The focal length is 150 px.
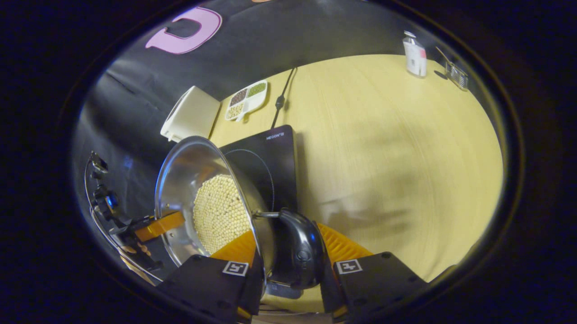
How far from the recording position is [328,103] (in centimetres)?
22.6

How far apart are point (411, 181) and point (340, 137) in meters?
0.120

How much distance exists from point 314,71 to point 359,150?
0.275 m

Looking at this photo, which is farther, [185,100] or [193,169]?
[185,100]

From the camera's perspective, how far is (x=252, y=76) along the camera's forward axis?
0.400m

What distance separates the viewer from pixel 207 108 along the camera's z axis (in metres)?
0.407

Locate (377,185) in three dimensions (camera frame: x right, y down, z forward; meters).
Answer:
(0.104, 0.027, 0.148)

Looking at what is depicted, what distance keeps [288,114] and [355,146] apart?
149mm

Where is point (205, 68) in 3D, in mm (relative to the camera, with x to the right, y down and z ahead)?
(-286, -378, 318)

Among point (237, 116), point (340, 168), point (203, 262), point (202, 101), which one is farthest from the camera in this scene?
point (202, 101)

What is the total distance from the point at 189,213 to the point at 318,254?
292mm

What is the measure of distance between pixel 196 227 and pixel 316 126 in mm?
327

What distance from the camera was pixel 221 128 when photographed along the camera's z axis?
0.390 m

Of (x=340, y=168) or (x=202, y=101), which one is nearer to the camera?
(x=340, y=168)

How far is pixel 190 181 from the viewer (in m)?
0.240

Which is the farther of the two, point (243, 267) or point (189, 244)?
point (189, 244)

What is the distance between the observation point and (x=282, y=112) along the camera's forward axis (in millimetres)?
275

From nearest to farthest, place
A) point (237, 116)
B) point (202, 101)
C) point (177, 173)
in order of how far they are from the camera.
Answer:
1. point (177, 173)
2. point (237, 116)
3. point (202, 101)

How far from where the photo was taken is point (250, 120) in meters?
0.318

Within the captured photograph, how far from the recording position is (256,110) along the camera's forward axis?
0.319m

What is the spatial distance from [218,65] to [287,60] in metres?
0.232

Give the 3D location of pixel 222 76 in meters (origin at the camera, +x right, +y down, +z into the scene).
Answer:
(-0.235, -0.358, 0.377)

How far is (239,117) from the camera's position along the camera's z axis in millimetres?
312
